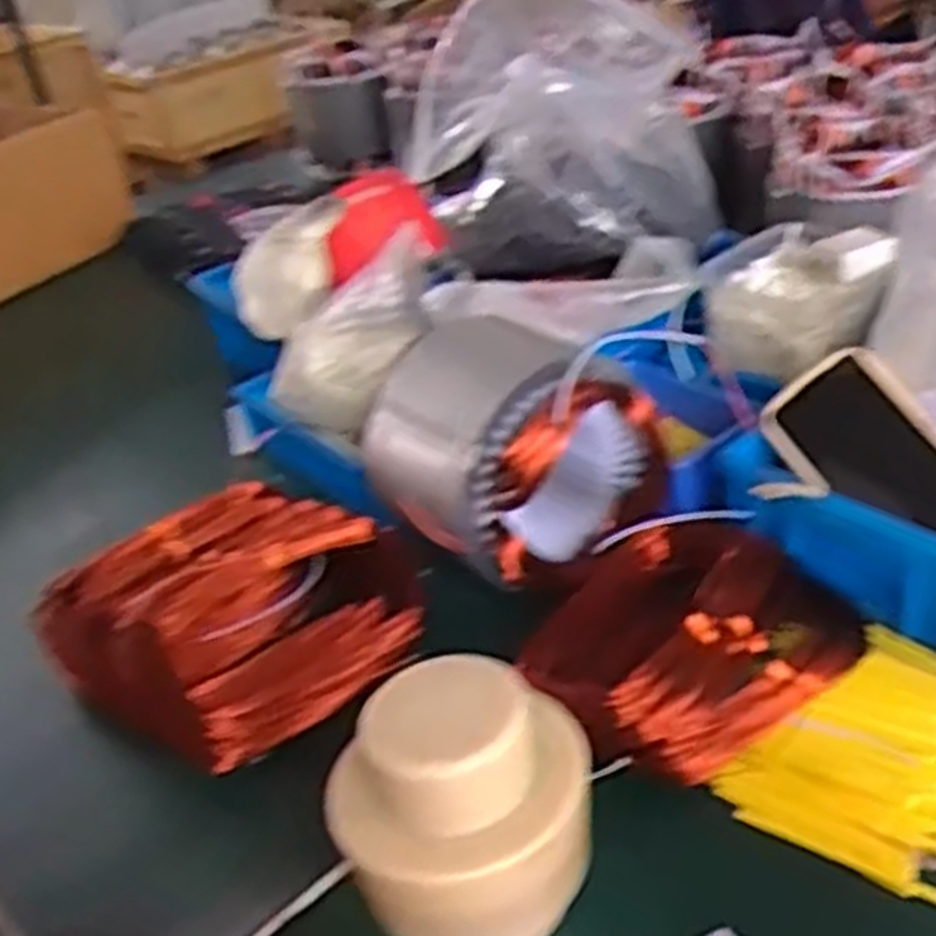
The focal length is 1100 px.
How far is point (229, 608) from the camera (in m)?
0.654
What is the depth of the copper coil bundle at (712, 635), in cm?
64.0
